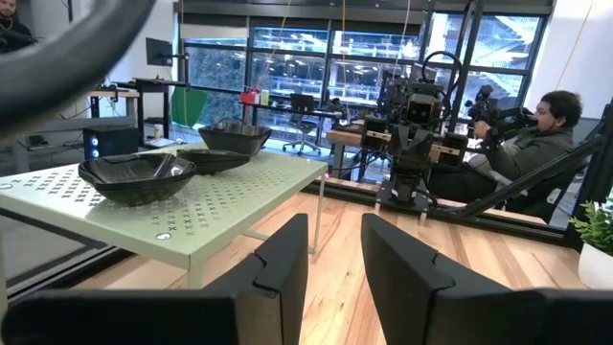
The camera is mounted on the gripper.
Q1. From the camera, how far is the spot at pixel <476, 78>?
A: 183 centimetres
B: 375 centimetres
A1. B

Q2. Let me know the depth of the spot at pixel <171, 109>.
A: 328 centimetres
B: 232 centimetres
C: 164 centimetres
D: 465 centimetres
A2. D

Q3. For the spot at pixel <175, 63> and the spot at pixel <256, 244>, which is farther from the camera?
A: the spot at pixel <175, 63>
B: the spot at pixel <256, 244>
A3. A

